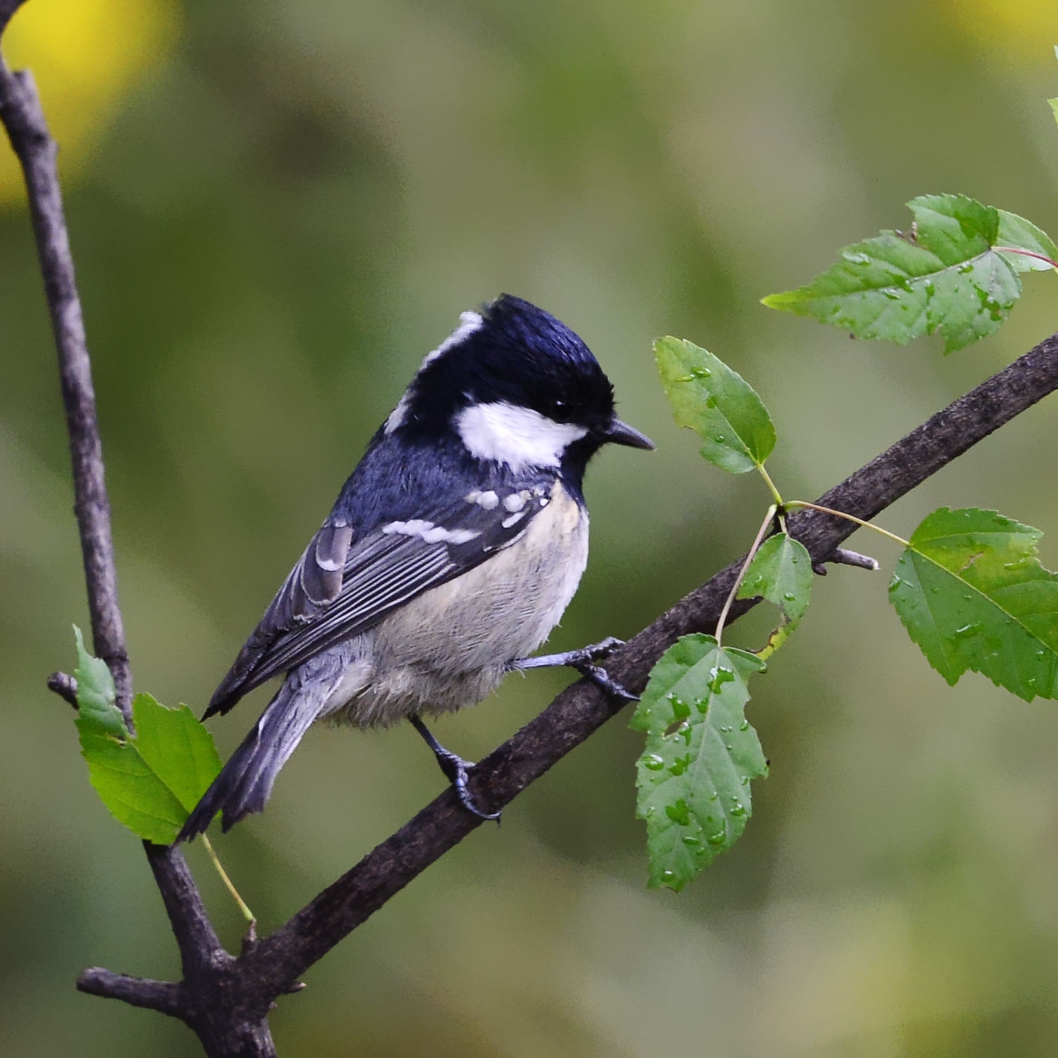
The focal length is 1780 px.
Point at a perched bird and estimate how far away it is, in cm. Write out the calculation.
Location: (435, 553)
Edge pixels: (188, 838), (583, 343)
Span in pixels = sqrt((583 - 188)**2 + (838 - 343)**2) = 633 px
Real span ~ 10.0 cm
Distance = focal length * real span / span in pixels = 1780 * 10.0 / 633 = 28.1 cm
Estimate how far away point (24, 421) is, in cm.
33.4
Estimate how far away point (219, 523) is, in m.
0.332
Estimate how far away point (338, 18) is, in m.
0.333
